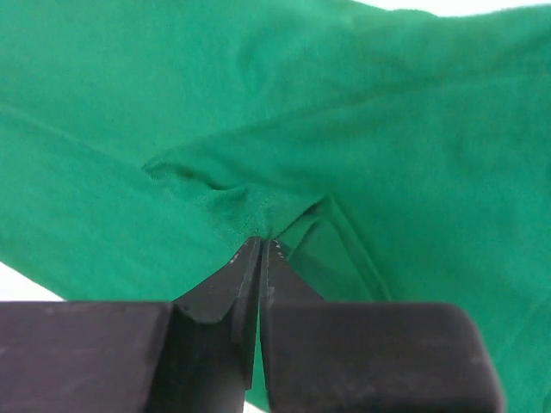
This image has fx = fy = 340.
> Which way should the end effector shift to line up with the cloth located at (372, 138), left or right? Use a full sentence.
Relative to my fingers, the cloth is on my right.
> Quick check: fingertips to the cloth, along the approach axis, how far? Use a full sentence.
To be level with the cloth, the gripper must still advance 0.025 meters.
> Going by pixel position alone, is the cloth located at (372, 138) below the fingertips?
No.
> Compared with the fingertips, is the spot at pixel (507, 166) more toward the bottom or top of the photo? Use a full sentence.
The spot at pixel (507, 166) is closer to the top edge than the fingertips.
